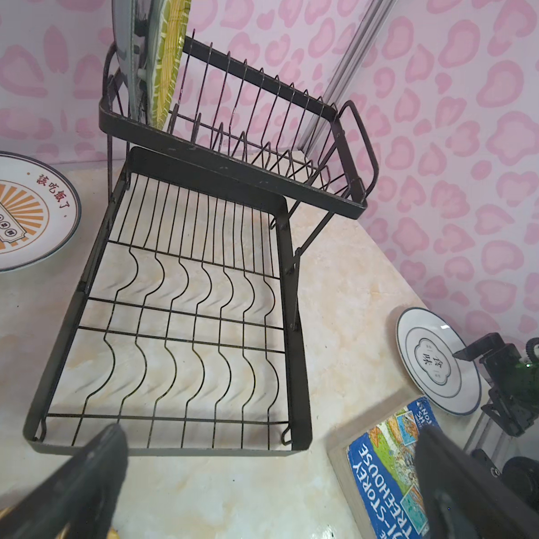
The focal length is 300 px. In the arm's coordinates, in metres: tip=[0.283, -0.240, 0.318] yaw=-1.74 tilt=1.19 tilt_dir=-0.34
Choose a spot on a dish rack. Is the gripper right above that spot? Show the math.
Dish rack: at (178, 360)
Going straight down, the gripper lands at: (148, 508)
Gap right in the picture ≈ 0.002 m
Gap up in the picture ≈ 0.143 m
Picture right, in the arm's axes = (cos(yaw), sin(yaw)) = (cos(-1.74), sin(-1.74)) = (-0.168, -0.986)
Picture up, in the arm's axes = (-sin(yaw), cos(yaw)) = (0.986, -0.168)
Move = gap right × picture right + gap up × picture up = 0.002 × (-0.168, -0.986) + 0.143 × (0.986, -0.168) = (0.141, -0.026) m
New position = tip + move = (0.283, -0.240) + (0.141, -0.026) = (0.424, -0.266) m
Distance to move = √(0.141² + (-0.026)²) = 0.143 m
Lined up (within 0.02 m)? 0.143 ≥ 0.02, so no
